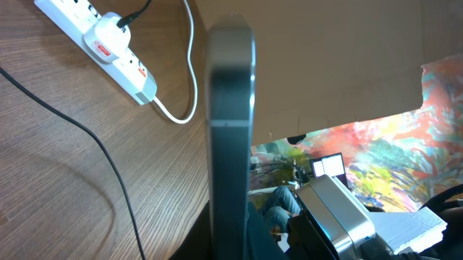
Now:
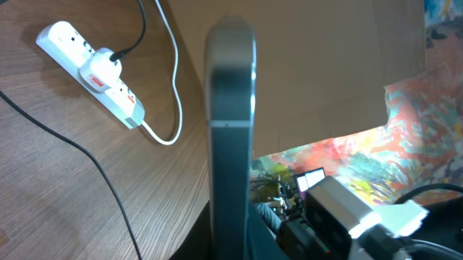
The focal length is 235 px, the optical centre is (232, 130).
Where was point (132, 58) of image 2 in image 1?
[144, 29]
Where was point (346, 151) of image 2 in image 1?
[367, 136]
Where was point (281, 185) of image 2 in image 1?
[296, 170]
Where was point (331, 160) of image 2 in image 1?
[350, 146]
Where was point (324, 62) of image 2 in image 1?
[354, 37]
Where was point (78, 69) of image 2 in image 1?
[82, 36]
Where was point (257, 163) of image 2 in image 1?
[272, 146]
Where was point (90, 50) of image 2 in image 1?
[96, 15]
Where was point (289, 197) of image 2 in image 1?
[304, 182]
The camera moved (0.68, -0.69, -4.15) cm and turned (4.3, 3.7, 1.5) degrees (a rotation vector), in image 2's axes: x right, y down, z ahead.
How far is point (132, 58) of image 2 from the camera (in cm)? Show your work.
In image 1: (144, 29)
Lens distortion: small
Without the rotation = (144, 29) rotated by (-4.3, -3.7, -1.5) degrees = (127, 49)
Parallax in y = 49 − 58 = -9 px, too small to triangulate
Depth by eye ≈ 52.9 cm
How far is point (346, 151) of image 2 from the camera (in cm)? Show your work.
In image 1: (367, 136)
Lens distortion: small
Without the rotation = (367, 136) rotated by (-4.3, -3.7, -1.5) degrees = (348, 150)
Parallax in x = 348 − 346 = 2 px, too small to triangulate
Depth by eye ≈ 250.9 cm
